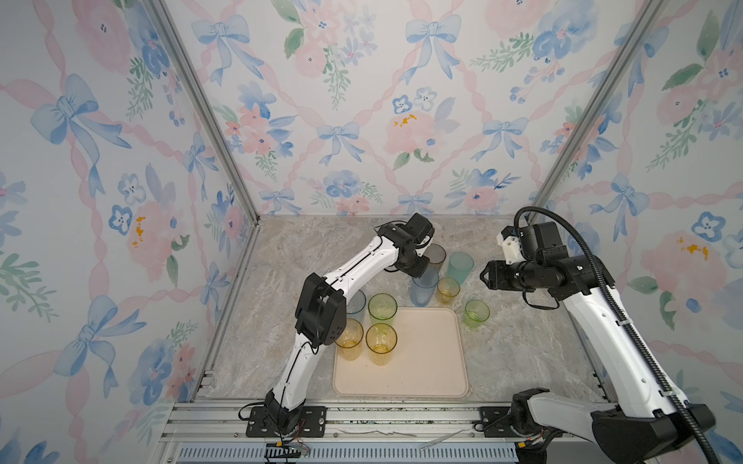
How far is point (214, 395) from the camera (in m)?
0.800
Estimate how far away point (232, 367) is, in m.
0.849
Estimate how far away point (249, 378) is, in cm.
82.6
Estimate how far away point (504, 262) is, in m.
0.652
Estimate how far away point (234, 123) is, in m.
0.962
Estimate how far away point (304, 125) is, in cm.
97.7
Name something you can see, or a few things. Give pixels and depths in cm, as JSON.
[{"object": "tall green plastic cup", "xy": [385, 305], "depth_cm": 80.8}, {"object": "small green plastic cup", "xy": [476, 312], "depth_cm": 95.1}, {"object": "aluminium front rail frame", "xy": [375, 432], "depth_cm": 74.4}, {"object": "teal plastic cup", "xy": [461, 263], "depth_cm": 97.0}, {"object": "small yellow plastic cup", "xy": [448, 287], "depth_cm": 100.2}, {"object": "beige plastic tray", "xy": [429, 359], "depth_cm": 86.8}]
